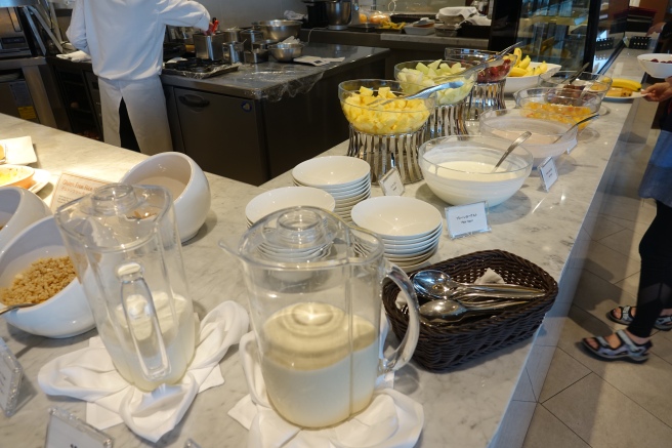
* **the silver serving spoon at (453,287) distance from lens:** 87.4 cm
* **distance between the silver serving spoon at (453,287) and the glass pitcher of milk at (321,314):** 27.9 cm
* **the wicker basket at (484,330) distance from the pitcher lid at (307,240):** 28.5 cm
* **the pitcher lid at (307,240) camera distance:** 66.2 cm
